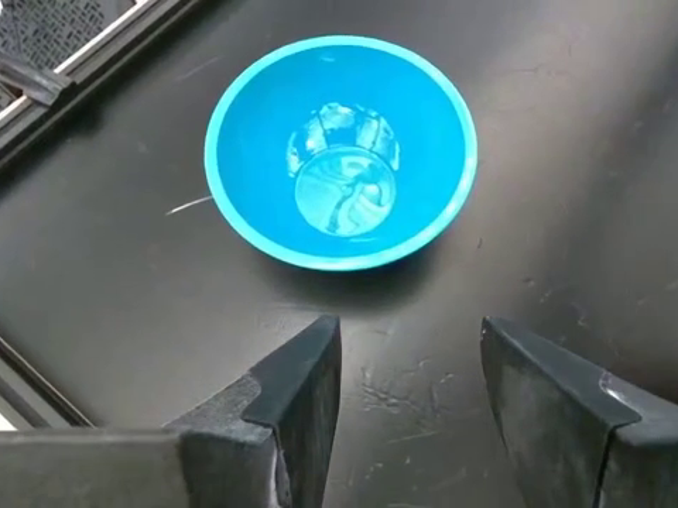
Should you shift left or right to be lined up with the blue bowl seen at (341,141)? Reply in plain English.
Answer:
Measured against the claw, the blue bowl seen at (341,141) lies left.
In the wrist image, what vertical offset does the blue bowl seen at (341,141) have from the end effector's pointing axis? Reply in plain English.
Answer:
Measured in the wrist cam image, the blue bowl seen at (341,141)'s vertical distance from the end effector's aim line is 21 mm up.
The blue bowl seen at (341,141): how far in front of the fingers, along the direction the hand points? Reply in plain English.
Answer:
Counting only the direction the gripper points, the blue bowl seen at (341,141) is ahead of the jaw tips by 245 mm.
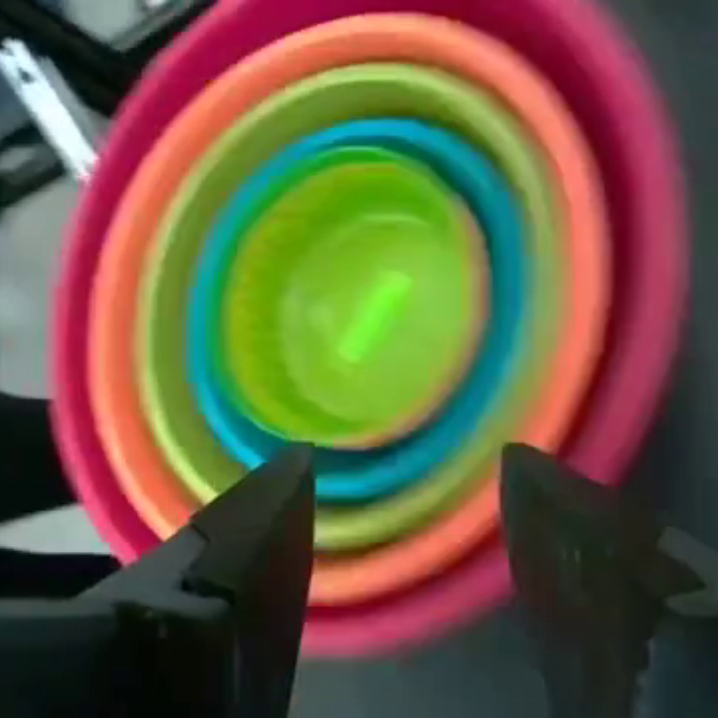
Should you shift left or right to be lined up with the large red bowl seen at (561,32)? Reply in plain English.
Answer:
Measured against the claw, the large red bowl seen at (561,32) lies right.
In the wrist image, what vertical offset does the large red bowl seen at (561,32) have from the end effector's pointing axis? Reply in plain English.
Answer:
Measured in the wrist cam image, the large red bowl seen at (561,32)'s vertical distance from the end effector's aim line is 83 mm up.
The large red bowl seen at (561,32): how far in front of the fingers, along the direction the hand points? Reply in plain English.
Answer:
Counting only the direction the gripper points, the large red bowl seen at (561,32) is ahead of the jaw tips by 141 mm.
